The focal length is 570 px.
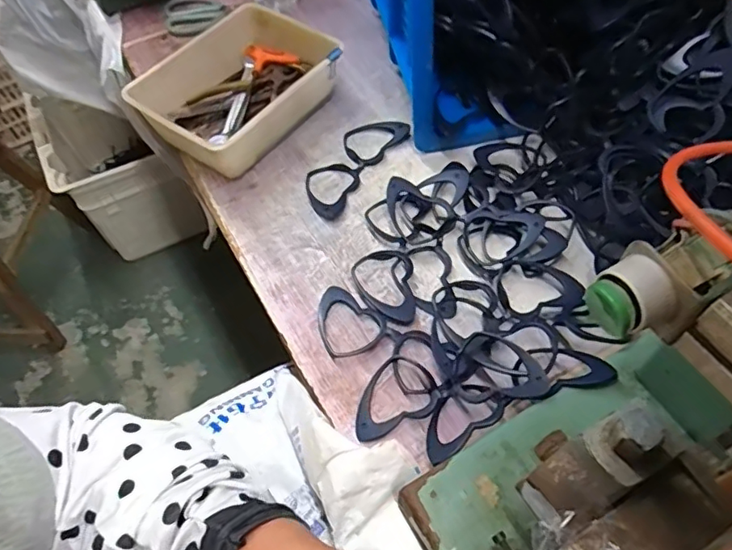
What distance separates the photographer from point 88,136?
4.841 feet

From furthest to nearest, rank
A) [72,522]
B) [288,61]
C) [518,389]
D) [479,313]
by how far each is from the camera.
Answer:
[288,61] > [479,313] > [518,389] > [72,522]

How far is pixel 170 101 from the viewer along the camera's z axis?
0.644 meters

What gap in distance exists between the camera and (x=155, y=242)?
1453 millimetres

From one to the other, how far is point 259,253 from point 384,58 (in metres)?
0.327

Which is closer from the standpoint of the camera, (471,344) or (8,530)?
(8,530)

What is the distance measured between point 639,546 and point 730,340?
12.1 cm

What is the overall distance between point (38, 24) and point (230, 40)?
688 mm

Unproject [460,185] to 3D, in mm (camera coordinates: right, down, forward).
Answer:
(93, -88, 556)

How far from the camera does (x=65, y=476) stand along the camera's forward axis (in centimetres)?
29.1

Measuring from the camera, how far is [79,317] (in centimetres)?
137.3

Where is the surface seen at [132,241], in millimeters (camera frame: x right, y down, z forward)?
(-584, -84, 1420)

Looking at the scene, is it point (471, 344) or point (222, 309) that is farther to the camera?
point (222, 309)

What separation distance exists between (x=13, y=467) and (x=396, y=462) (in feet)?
0.794

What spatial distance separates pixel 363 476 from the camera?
405 mm

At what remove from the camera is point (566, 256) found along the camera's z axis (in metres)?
0.534

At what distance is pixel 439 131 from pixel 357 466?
1.161 feet

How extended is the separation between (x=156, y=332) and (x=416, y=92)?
3.286ft

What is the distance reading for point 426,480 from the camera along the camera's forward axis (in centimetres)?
38.7

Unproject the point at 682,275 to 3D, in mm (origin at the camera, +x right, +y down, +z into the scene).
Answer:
(93, 0, 166)

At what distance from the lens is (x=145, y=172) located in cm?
123.4

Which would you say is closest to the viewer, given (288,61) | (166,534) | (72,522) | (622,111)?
(166,534)
